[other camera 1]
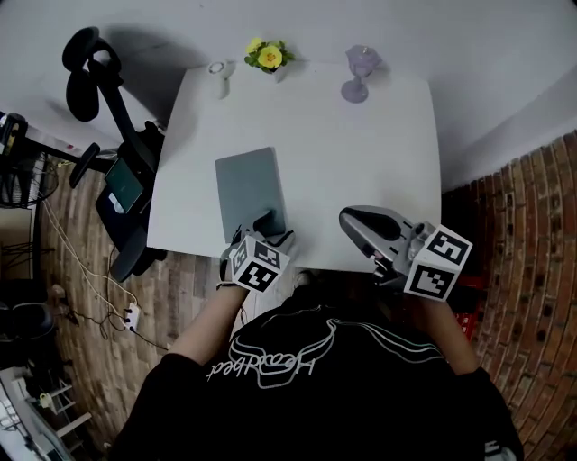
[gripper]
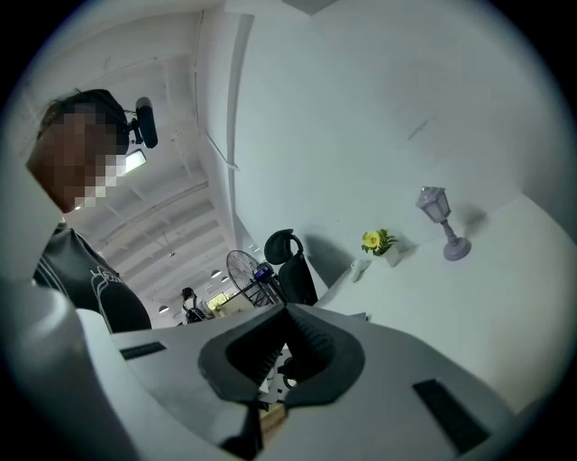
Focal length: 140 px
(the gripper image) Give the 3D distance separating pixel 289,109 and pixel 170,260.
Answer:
I get 500.0 cm.
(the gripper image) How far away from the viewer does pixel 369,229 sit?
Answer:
Roughly 51.1 cm from the viewpoint.
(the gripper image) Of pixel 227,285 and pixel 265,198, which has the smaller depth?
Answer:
Pixel 265,198 is the nearer one.
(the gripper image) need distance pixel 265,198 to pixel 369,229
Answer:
roughly 81.6 cm
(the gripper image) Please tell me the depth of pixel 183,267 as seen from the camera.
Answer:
About 401.4 cm.
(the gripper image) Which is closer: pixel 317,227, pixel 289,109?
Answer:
Pixel 289,109.
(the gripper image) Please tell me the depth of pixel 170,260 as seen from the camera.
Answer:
That's 349.0 cm.
